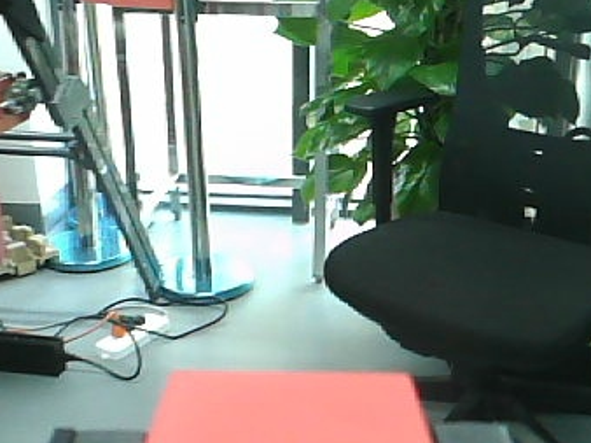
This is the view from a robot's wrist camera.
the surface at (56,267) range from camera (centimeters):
282
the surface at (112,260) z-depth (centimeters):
282
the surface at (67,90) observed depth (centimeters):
189
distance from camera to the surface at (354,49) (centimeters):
245
